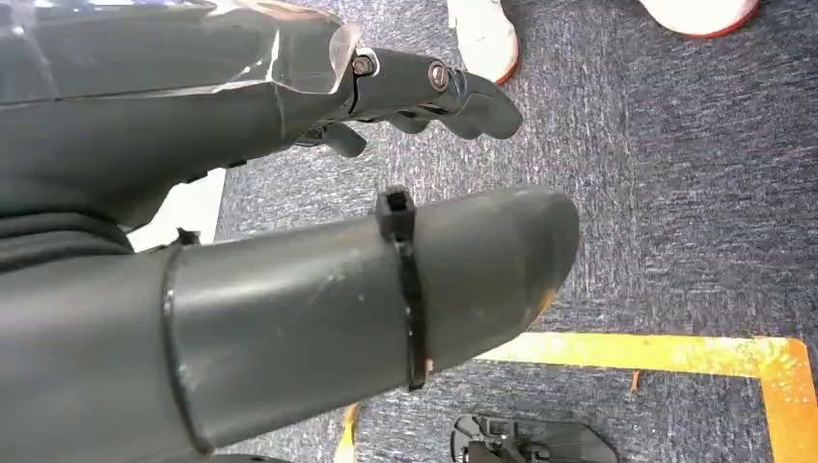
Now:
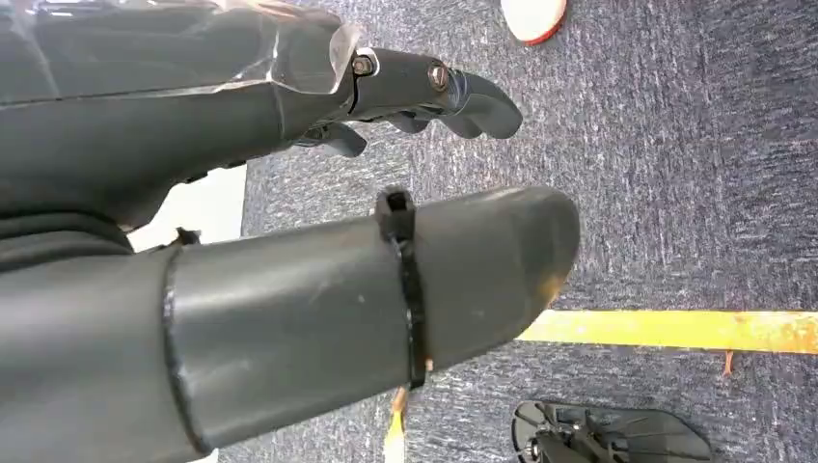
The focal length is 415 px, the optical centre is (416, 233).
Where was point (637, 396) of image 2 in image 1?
[560, 411]
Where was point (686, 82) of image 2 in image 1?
[610, 134]
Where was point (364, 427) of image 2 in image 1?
[317, 440]
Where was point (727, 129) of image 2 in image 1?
[641, 177]
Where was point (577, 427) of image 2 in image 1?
[504, 437]
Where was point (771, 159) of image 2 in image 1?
[673, 204]
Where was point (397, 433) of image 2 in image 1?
[348, 446]
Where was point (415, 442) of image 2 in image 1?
[363, 454]
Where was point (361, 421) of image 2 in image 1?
[314, 434]
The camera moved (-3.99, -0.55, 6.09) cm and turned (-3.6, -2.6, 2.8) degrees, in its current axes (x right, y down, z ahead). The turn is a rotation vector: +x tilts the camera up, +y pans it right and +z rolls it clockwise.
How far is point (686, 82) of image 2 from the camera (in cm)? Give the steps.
Match in image 1: (610, 134)
Lens distortion: small
Without the rotation = (610, 134) rotated by (3.6, 2.6, -2.8) degrees = (631, 93)
Shift in x = 631 - 686 = -55 px
Pixels from centre = 631 - 416 = 215 px
Depth = (focal length * move right - pixels from centre * move ahead) / shift = (415 * (-3.99) - 215 * 6.09) / (-55) = (-1655.85 - 1309.35) / (-55) = -2965.2 / (-55) = 53.9 cm
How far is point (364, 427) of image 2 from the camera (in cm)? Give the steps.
Match in image 1: (317, 440)
Lens distortion: small
Without the rotation = (317, 440) rotated by (3.6, 2.6, -2.8) degrees = (348, 411)
Shift in x = 348 - 364 = -16 px
Pixels from centre = 348 - 416 = -68 px
Depth = (focal length * move right - pixels from centre * move ahead) / shift = (415 * (-3.99) - (-68) * 6.09) / (-16) = (-1655.85 - (-414.12)) / (-16) = -1241.73 / (-16) = 77.6 cm
